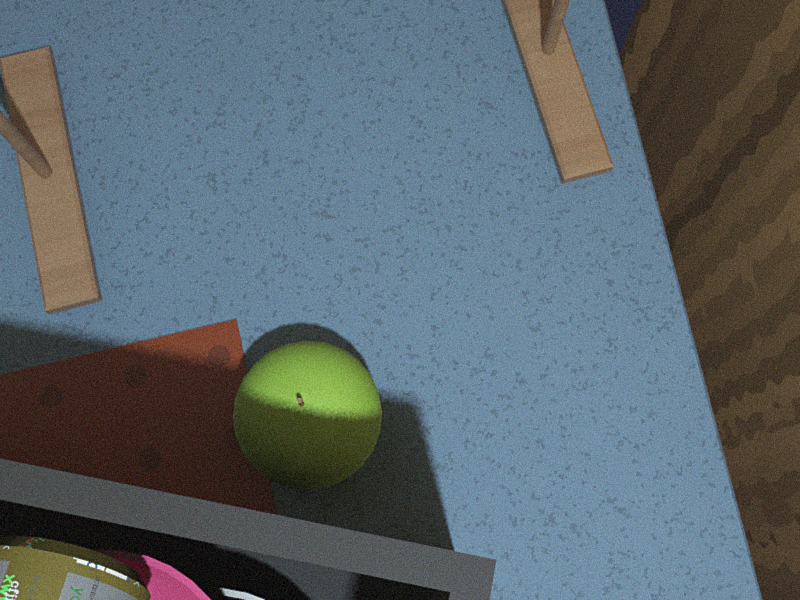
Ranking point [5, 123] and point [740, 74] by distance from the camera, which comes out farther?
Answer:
Point [740, 74].
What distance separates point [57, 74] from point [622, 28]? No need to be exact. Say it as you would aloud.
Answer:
Nine hundred seventy-four millimetres.
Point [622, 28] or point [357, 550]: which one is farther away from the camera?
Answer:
Point [622, 28].
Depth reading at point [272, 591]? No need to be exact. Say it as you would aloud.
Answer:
Five hundred nineteen millimetres.
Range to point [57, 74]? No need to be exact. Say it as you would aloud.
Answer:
Six hundred millimetres.
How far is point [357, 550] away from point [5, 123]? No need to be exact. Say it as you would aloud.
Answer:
Three hundred fourteen millimetres.
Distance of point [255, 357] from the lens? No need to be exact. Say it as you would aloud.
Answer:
Five hundred fifty-six millimetres.
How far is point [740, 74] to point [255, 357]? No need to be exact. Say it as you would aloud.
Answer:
Three hundred seventy-two millimetres.
